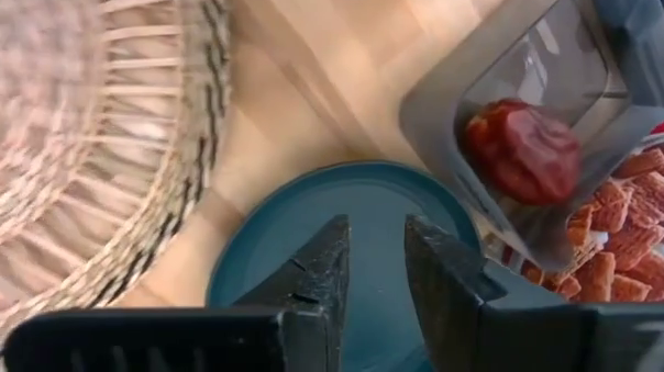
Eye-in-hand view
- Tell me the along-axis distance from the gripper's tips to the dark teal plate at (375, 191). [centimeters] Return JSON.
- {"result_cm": 13.5}
